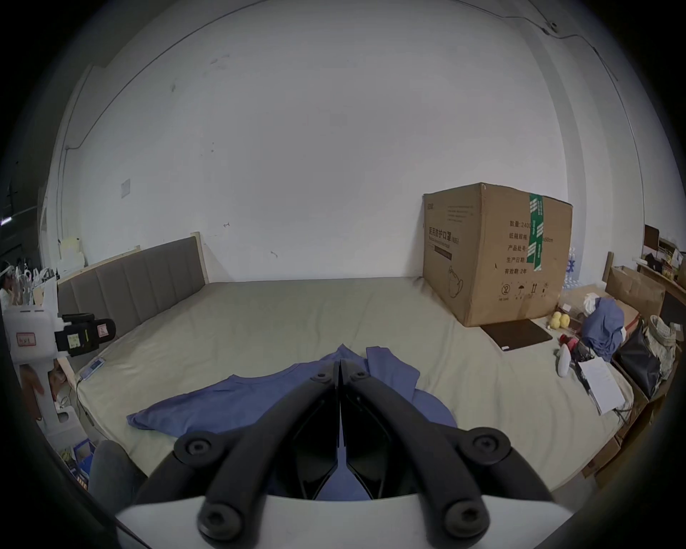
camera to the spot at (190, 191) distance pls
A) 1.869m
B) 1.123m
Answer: B
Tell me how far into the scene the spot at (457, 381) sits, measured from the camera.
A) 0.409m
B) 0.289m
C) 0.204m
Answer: A
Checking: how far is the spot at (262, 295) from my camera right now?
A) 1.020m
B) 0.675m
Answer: A
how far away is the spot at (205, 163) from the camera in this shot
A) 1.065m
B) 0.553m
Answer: A
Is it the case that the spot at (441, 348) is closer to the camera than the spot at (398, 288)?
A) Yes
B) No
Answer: A
